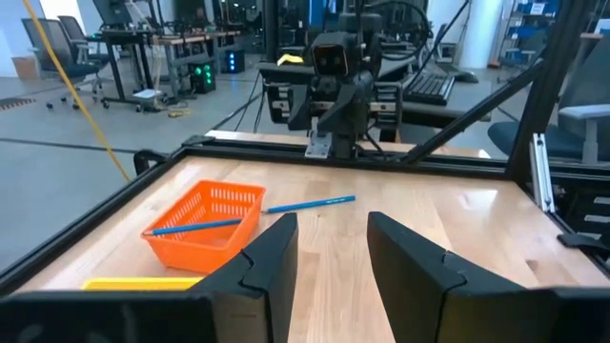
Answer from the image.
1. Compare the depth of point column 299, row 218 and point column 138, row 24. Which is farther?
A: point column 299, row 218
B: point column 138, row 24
B
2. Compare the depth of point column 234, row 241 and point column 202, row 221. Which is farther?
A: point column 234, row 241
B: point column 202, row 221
B
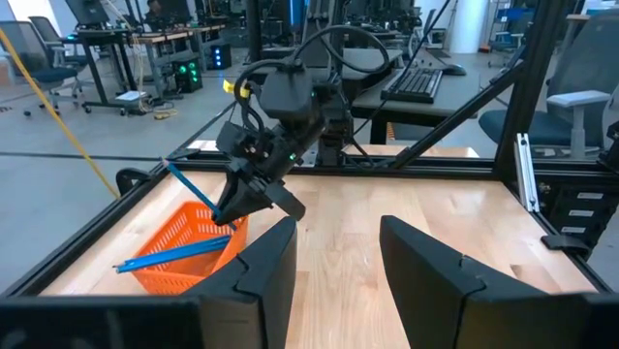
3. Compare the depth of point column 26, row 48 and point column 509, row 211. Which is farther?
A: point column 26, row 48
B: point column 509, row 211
A
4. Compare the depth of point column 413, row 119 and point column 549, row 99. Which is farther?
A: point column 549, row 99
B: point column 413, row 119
A
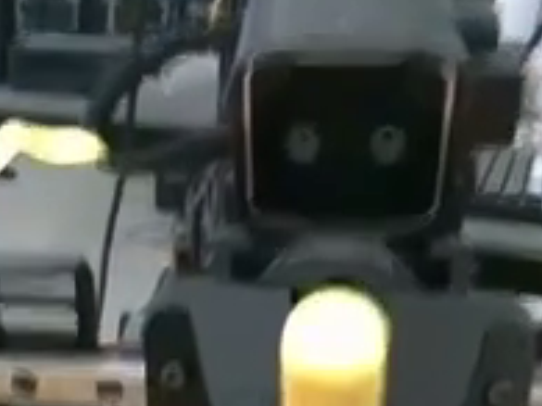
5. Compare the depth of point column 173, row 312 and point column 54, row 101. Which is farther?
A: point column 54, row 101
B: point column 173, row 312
A
